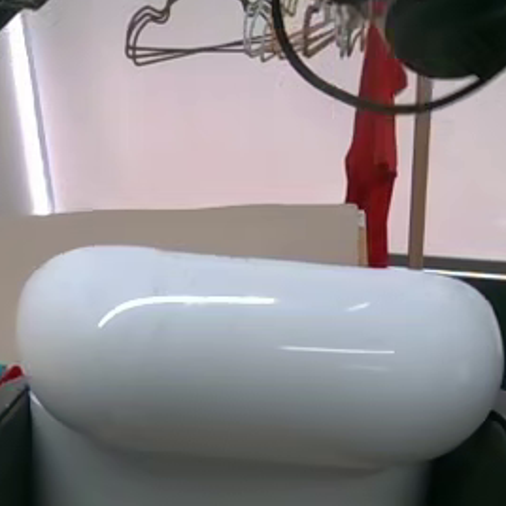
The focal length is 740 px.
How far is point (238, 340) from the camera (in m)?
0.072
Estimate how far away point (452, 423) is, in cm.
7.4
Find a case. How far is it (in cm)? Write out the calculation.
Pixel: (259, 437)
Edges: (33, 424), (434, 460)
Size in the image = √((434 − 33)² + (460 − 424)²) = 403 px
True size ≈ 4.5 cm
Distance from the camera = focal length × true size / size in the image = 740 × 4.5 / 403 = 8.3 cm
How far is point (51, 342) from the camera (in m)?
0.073
